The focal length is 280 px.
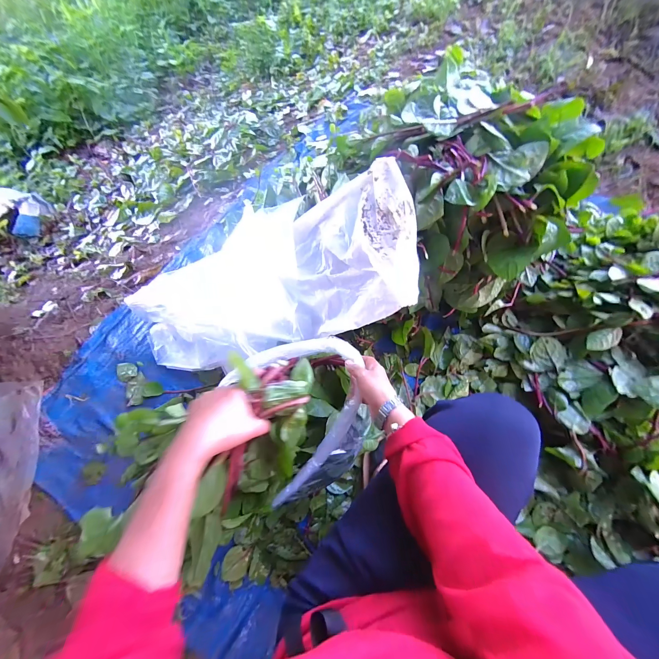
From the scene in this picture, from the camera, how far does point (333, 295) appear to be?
1.914 feet

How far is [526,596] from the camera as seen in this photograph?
21.5cm

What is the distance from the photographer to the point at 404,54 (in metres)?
1.25

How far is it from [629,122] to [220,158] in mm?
1612

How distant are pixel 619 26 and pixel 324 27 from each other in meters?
1.44

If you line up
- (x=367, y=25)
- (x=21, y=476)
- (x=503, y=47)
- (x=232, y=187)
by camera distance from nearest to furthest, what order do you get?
(x=21, y=476) → (x=232, y=187) → (x=503, y=47) → (x=367, y=25)

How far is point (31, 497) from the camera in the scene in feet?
1.99

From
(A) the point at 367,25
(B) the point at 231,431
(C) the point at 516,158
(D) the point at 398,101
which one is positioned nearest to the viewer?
(B) the point at 231,431

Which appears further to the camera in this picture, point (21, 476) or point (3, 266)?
point (3, 266)

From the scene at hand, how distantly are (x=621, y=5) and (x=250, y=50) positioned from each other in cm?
187.7

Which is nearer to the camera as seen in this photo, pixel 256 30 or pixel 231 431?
pixel 231 431

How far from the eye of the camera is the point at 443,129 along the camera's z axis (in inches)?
19.94

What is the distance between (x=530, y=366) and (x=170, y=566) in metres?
0.78

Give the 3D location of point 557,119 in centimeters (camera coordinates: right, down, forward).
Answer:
(41.2, -38.0, 50.3)

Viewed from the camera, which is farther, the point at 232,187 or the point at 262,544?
the point at 232,187

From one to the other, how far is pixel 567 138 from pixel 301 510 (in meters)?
0.88

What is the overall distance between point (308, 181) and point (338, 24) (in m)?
1.53

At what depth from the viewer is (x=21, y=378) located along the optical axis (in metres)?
0.72

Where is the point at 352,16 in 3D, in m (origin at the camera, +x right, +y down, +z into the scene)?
(0.123, -1.701, 1.513)

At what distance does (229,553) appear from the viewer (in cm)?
60.3

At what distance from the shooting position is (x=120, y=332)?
0.76 meters

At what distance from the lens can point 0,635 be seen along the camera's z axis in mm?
557

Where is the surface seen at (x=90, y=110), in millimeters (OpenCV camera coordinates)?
(-1437, -1316, 1672)
